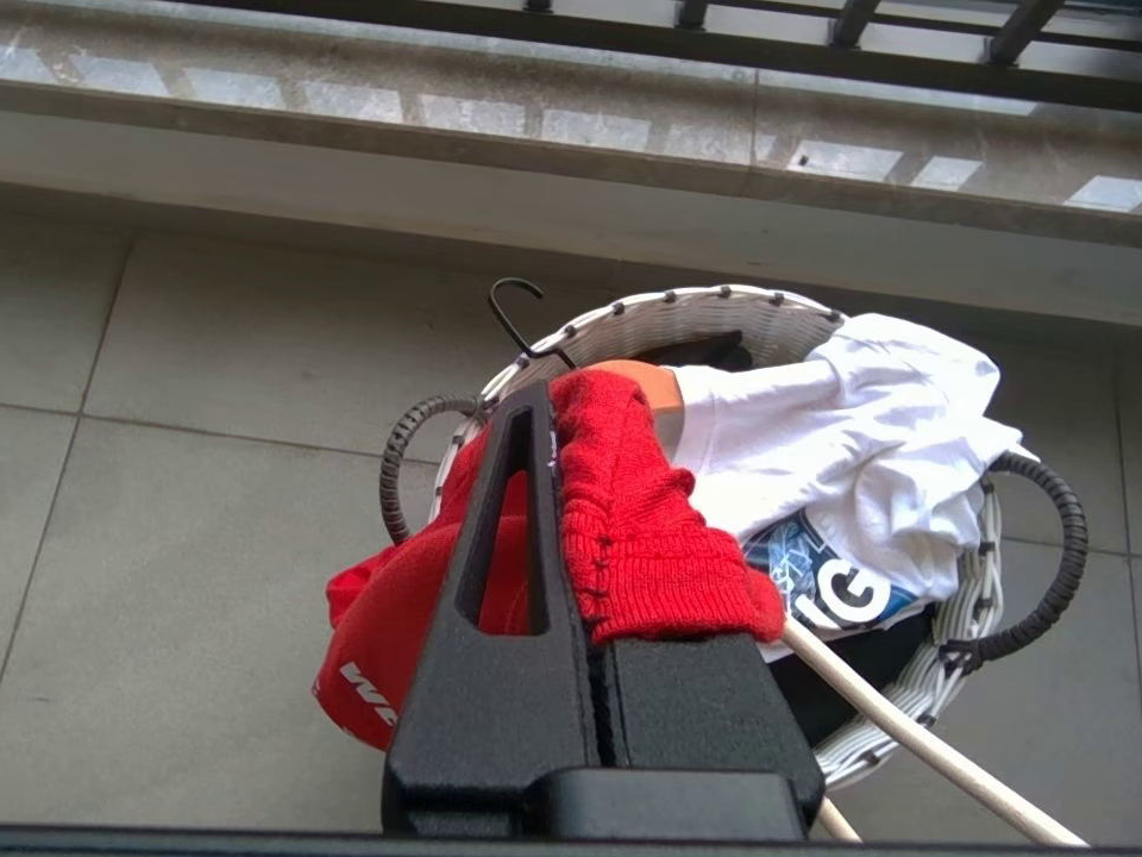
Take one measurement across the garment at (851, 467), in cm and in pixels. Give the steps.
Physical size ≈ 18.9 cm
Edge pixels: (818, 347), (894, 619)
Size in pixels = √((894 − 818)² + (619 − 347)²) = 282 px
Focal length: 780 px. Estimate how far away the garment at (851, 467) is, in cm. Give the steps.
Depth = focal length × physical size / size in pixels = 780 × 18.9 / 282 = 52.3 cm
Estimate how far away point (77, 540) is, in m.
0.869
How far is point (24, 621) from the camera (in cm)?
84.5
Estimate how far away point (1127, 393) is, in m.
0.901
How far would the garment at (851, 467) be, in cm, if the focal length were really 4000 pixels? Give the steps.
Depth = focal length × physical size / size in pixels = 4000 × 18.9 / 282 = 268.1 cm
